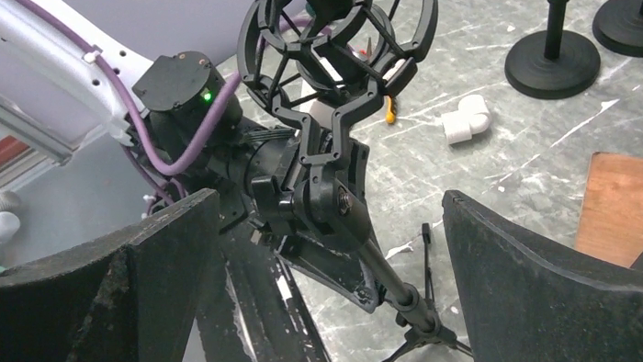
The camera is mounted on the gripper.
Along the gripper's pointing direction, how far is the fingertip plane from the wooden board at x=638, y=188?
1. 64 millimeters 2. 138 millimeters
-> 2.
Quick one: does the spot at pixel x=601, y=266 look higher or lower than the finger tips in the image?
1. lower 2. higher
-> 1.
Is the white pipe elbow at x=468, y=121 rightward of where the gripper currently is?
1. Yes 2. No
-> 1.
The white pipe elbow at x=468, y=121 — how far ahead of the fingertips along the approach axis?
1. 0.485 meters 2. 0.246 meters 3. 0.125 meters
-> 2.
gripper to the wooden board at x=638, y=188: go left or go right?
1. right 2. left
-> 1.
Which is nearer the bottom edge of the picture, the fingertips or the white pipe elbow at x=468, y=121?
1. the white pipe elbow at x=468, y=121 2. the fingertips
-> 2.
